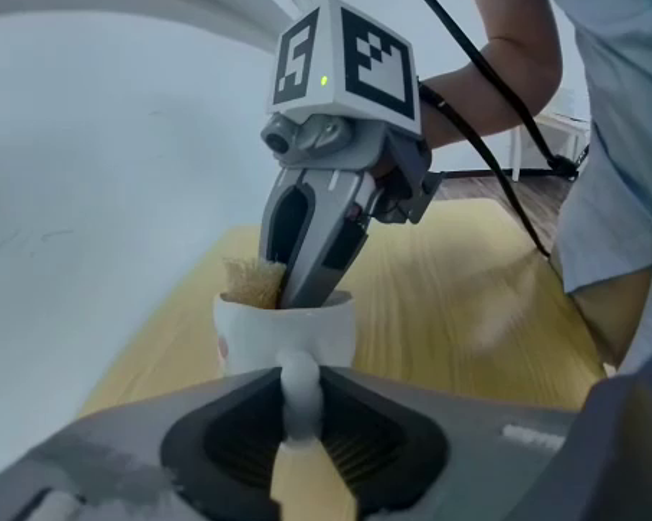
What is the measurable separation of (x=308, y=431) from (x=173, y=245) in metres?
0.44

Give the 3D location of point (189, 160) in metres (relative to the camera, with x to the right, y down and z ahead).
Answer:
(-0.312, -0.238, 0.415)

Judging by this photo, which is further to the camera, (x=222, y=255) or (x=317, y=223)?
(x=222, y=255)

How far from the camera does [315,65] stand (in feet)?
0.29

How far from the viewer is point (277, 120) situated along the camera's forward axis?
127 millimetres

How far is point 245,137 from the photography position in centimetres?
64.3

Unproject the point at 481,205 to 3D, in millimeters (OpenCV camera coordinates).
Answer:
(340, -116, 427)

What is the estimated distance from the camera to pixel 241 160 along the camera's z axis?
0.62 meters

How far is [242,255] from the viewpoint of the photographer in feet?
1.38

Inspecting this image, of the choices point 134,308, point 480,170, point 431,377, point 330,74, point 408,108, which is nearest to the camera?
point 330,74

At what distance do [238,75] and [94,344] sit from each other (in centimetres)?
88.1

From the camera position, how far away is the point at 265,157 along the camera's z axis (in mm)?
781

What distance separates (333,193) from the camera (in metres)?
0.12

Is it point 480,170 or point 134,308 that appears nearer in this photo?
point 134,308

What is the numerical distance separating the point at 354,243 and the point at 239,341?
0.09 meters

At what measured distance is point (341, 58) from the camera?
0.08 m

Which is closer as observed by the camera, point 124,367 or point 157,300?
point 124,367

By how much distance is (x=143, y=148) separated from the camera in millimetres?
295

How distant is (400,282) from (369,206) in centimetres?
18.4

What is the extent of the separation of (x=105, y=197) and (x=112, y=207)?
0.069 feet

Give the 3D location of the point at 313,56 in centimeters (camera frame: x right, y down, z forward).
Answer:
(-0.3, -10.8, 9.0)

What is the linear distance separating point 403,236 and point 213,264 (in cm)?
37.7

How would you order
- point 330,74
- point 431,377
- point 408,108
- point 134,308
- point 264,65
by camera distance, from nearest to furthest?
point 330,74 < point 408,108 < point 431,377 < point 134,308 < point 264,65
